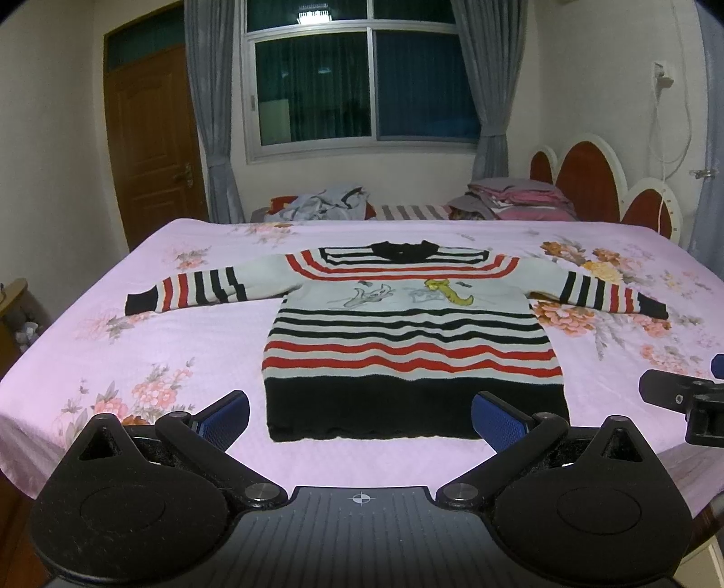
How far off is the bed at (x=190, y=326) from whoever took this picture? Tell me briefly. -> The bed at (x=190, y=326) sits 0.54 m from the camera.
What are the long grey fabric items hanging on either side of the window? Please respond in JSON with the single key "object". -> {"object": "curtains"}
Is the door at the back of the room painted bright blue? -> No, it is brown.
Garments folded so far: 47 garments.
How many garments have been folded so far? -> So far, 47 garments have been folded.
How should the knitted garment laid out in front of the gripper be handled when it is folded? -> Grasp it gently and fold the sleeves inward first, taking care not to stretch or snag the knit.
